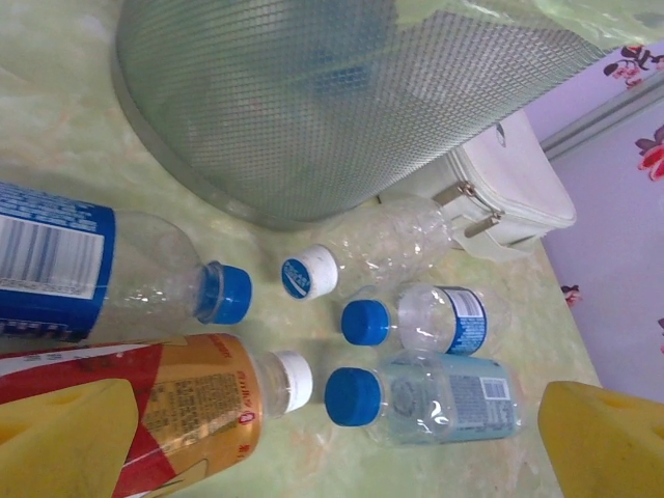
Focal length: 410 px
The estimated depth of the spot at pixel (12, 175) from the camera is 7.6 in.
The estimated depth of the red-orange labelled bottle at (198, 398) from the camera is 5.9 in.
The estimated depth of the pale blue tinted bottle at (446, 398) from the camera is 9.7 in.
The estimated depth of the bin at (312, 104) from the camera is 7.5 in.
The estimated depth of the white box at (519, 198) from the camera is 14.8 in.
The estimated depth of the spot at pixel (358, 133) from the camera is 8.1 in.
The estimated depth of the spot at pixel (119, 23) from the camera is 9.8 in.
The photo places the spot at pixel (479, 188) at a depth of 13.1 in.
